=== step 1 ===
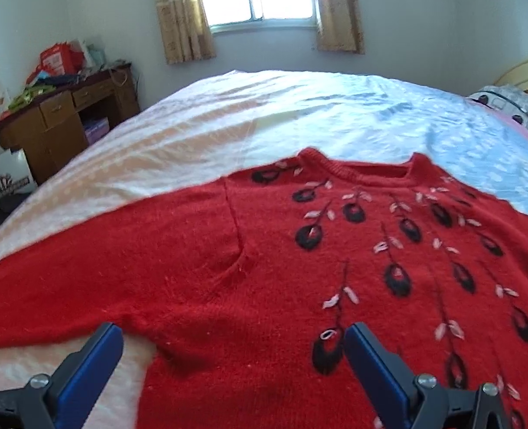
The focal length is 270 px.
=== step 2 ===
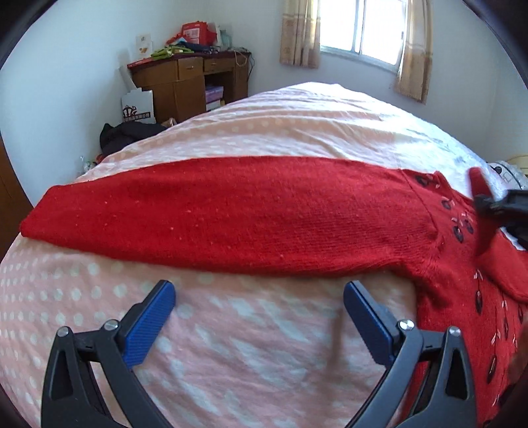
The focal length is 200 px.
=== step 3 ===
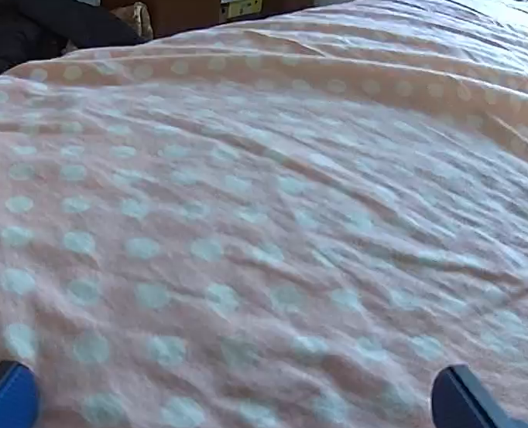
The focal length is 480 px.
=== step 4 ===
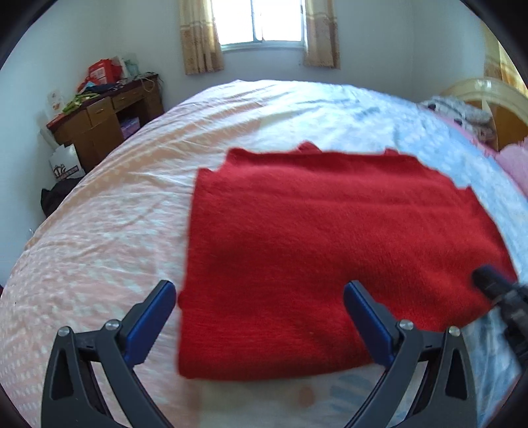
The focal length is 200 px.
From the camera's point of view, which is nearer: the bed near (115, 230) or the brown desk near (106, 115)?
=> the bed
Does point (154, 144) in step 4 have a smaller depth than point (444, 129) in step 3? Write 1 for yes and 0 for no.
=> 0
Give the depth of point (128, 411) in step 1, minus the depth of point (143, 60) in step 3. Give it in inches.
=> -6.3 in
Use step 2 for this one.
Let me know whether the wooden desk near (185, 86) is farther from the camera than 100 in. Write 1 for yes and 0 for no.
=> 0
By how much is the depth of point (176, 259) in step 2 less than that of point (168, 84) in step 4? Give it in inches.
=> 60.5 in
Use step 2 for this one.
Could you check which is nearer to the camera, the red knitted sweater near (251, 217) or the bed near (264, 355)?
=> the bed
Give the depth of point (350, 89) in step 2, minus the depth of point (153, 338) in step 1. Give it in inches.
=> 54.1 in
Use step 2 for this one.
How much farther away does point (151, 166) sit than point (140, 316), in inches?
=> 4.3 in
